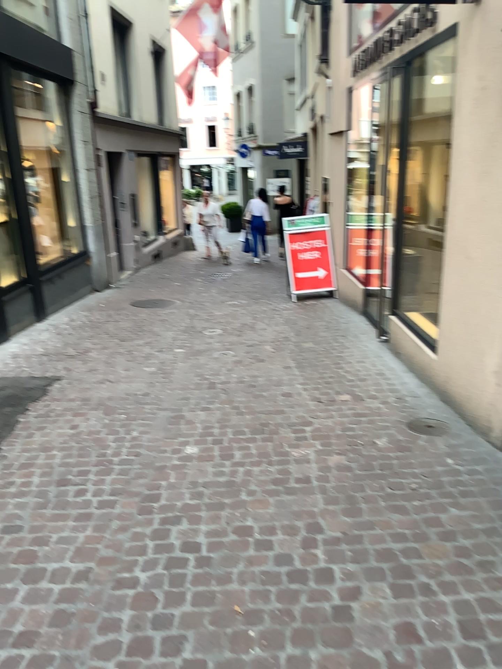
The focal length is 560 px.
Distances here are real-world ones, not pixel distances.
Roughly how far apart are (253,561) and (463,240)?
226 centimetres

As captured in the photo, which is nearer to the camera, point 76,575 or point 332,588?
point 332,588

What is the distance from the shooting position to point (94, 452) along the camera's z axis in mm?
3359

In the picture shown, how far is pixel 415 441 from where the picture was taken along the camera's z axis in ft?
10.9

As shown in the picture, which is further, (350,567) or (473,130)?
(473,130)

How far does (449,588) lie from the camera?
2.09 metres

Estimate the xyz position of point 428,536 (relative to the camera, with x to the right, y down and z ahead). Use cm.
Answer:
(78, 90, 241)

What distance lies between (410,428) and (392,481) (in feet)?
2.31

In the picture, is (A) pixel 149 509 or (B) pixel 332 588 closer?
(B) pixel 332 588

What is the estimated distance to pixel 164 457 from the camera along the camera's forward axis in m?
3.27

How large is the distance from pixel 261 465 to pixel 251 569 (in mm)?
905

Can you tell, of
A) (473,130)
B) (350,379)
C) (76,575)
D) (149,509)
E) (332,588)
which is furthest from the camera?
(350,379)

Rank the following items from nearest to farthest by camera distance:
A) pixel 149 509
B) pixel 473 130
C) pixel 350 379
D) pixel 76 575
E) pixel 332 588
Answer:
pixel 332 588
pixel 76 575
pixel 149 509
pixel 473 130
pixel 350 379

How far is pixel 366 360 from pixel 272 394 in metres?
1.10

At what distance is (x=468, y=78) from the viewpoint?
10.3 feet

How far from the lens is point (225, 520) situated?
261cm

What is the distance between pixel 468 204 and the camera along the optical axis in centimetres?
332

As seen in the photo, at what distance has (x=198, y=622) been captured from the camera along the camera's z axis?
6.53 feet

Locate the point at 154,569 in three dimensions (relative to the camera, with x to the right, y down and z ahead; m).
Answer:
(-0.39, 1.00, 2.28)

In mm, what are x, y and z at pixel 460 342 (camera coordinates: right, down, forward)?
(1325, 96, 3502)

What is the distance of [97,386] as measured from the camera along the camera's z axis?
4523 mm

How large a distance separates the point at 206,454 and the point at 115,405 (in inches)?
44.3

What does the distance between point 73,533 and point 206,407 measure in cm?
160
